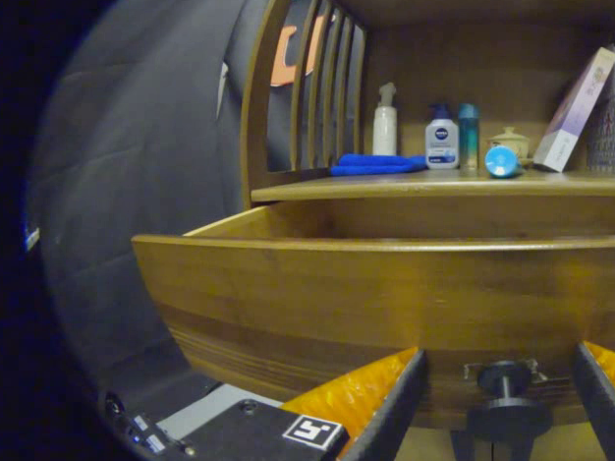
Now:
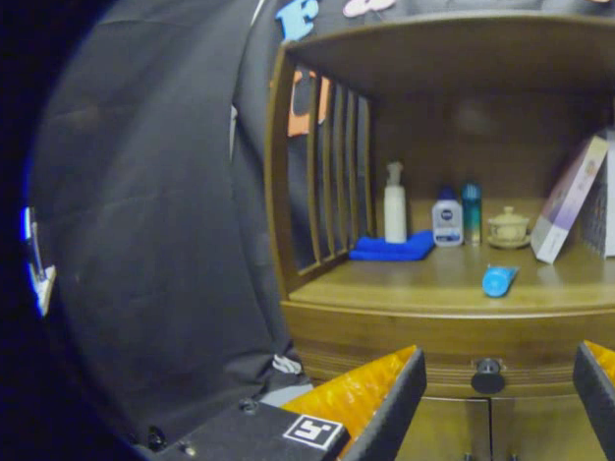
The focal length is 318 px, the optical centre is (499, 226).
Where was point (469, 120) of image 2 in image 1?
[468, 48]
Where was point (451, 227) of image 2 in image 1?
[446, 147]
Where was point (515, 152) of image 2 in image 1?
[517, 76]
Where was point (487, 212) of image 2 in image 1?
[486, 135]
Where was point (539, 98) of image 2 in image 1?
[544, 24]
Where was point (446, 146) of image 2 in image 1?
[440, 70]
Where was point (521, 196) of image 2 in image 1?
[522, 119]
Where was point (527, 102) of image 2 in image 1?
[530, 27]
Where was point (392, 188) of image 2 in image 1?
[383, 109]
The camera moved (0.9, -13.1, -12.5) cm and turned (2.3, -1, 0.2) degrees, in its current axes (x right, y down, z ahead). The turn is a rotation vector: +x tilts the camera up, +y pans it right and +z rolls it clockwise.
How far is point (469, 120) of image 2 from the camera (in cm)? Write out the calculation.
Match in image 1: (468, 48)
Lens distortion: too large to triangulate
Estimated depth ≈ 69.4 cm
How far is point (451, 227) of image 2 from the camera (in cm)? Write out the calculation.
Match in image 1: (446, 147)
Lens distortion: too large to triangulate
Estimated depth ≈ 69.1 cm
